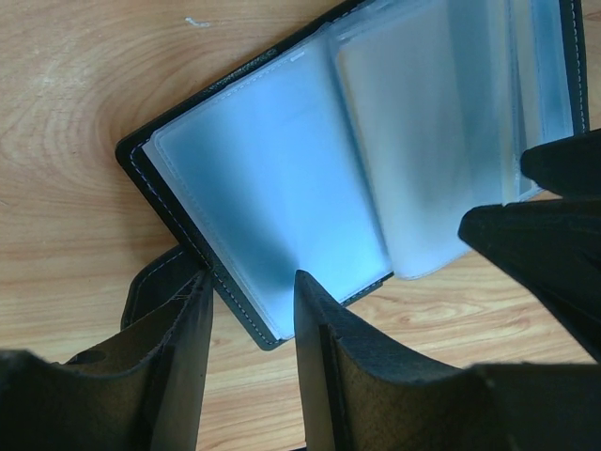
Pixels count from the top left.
- gripper advance to level with the card holder at 316,169 (centimeters): 2.1
- the card holder at 316,169 left/right of gripper: right
